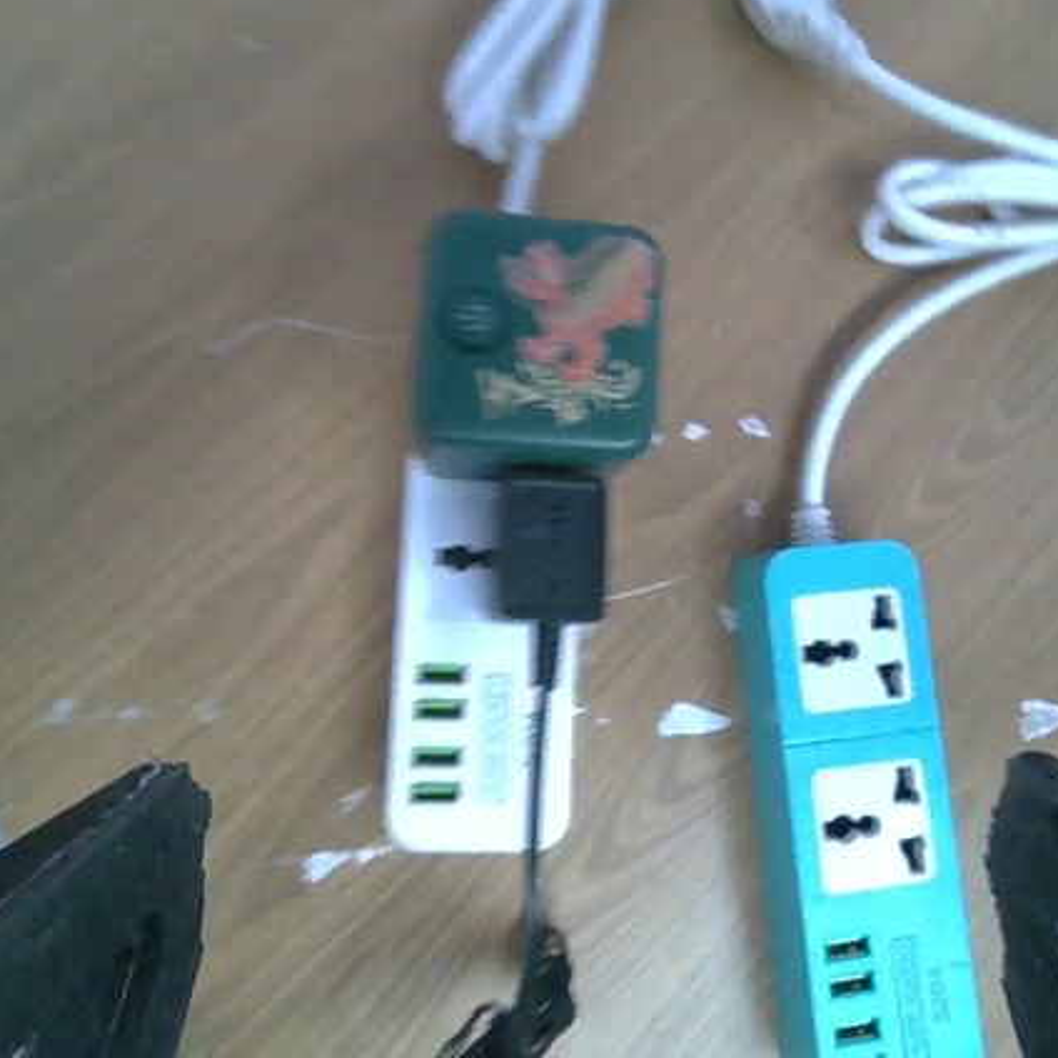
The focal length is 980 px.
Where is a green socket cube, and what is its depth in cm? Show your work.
Position in the image: (537, 323)
Edges: (533, 465), (541, 218)
Span in pixels = √((541 - 533)² + (465 - 218)²) = 247 px
Physical span ≈ 5.7 cm
Depth = focal length · physical span / span in pixels = 980 · 5.7 / 247 = 22.6 cm
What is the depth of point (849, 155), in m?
0.346
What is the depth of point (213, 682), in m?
0.283
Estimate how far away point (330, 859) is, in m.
0.281
